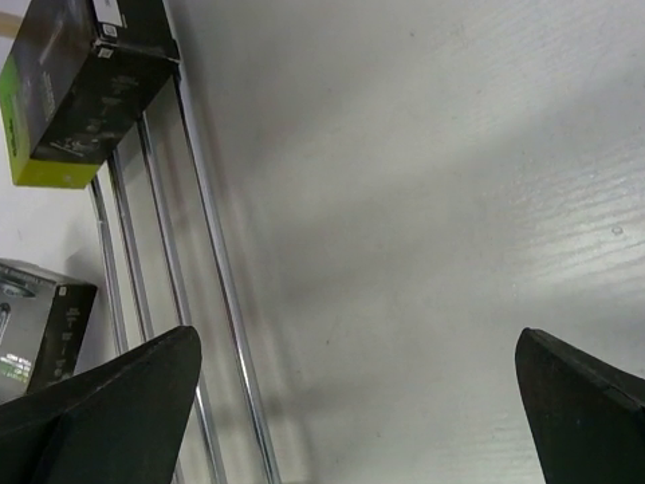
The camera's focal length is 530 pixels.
What is the distance between the camera and the surface at (4, 449)?
approximately 0.070 m
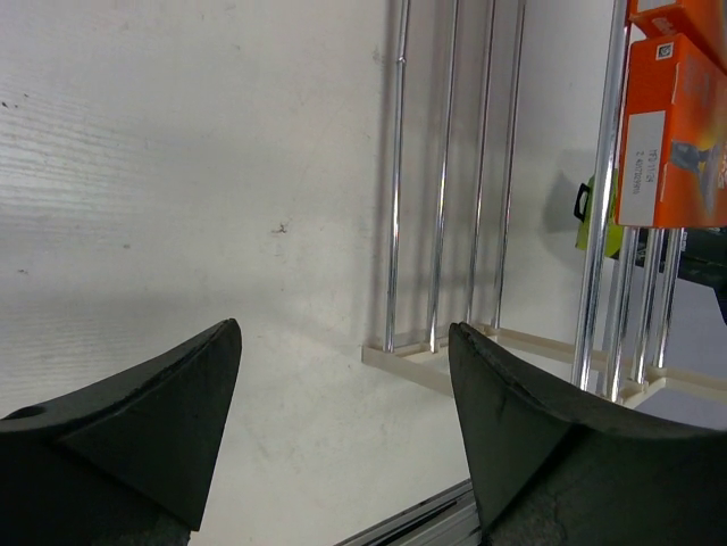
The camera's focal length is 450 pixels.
What is the distance between the camera and the surface at (529, 386)?
approximately 0.090 m
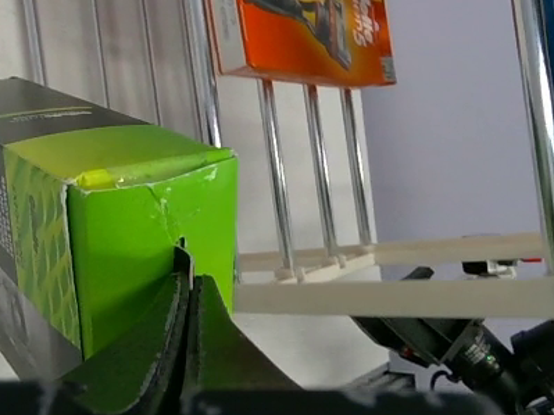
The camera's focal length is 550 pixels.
What is the distance between the camera and the surface at (247, 170)?
approximately 0.651 m
